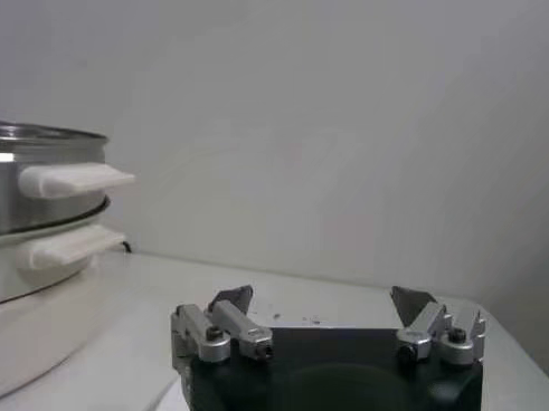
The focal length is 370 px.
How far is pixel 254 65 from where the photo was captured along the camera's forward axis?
615mm

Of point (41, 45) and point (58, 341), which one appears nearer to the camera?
point (58, 341)

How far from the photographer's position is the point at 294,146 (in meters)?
0.625

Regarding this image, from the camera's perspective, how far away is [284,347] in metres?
0.154

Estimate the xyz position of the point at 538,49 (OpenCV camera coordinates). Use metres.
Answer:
(0.401, -0.237, 0.529)

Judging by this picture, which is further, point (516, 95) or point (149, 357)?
point (516, 95)

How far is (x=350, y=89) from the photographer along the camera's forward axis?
23.26 inches

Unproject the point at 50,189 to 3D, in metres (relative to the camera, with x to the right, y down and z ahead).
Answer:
(-0.167, -0.012, 0.293)

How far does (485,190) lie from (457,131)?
0.356 ft

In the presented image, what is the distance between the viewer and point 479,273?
606 mm

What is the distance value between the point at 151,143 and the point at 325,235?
0.345 meters

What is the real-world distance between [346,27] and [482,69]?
0.730 ft

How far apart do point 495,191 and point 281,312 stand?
1.302 ft

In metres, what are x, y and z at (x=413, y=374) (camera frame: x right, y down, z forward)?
(0.052, 0.063, 0.133)

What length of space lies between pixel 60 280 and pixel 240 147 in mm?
362

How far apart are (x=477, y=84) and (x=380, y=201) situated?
237 millimetres

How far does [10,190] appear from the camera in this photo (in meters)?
0.289

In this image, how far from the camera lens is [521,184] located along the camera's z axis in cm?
56.7

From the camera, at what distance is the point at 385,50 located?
0.571m

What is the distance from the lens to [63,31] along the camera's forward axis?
0.665 meters

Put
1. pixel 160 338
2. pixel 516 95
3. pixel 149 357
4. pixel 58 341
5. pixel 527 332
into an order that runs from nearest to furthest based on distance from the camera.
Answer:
1. pixel 58 341
2. pixel 149 357
3. pixel 160 338
4. pixel 516 95
5. pixel 527 332

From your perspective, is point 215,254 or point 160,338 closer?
point 160,338

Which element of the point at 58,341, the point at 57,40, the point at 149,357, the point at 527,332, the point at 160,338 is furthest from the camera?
the point at 57,40
